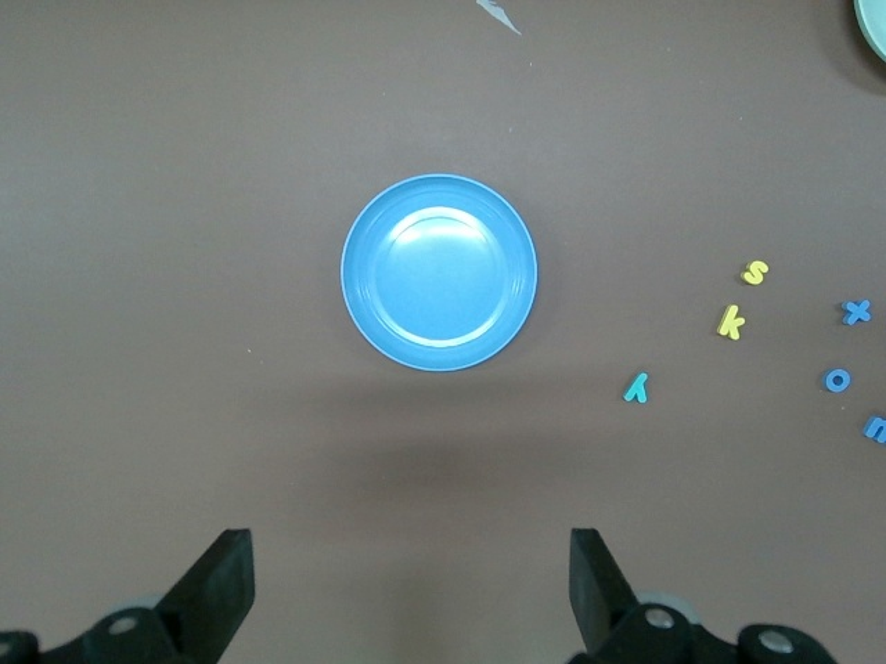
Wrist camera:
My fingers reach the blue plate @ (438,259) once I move 0.0 centimetres right, 10.9 centimetres up and 40.3 centimetres forward.
